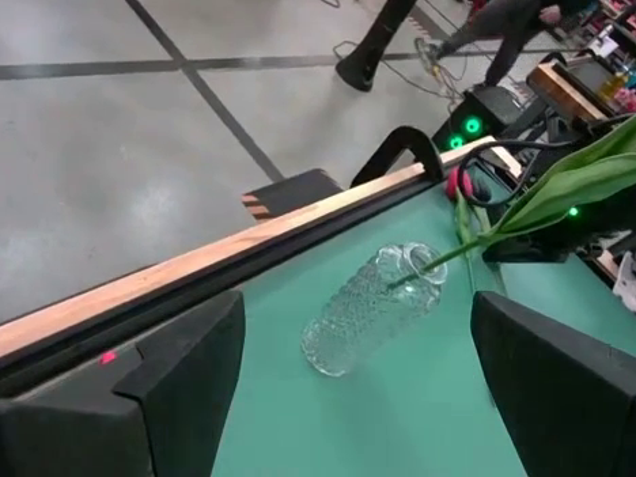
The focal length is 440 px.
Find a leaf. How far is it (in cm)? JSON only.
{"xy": [585, 185], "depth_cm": 17.3}
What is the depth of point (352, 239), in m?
0.474
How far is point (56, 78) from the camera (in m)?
1.642
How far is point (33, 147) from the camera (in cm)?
141.7
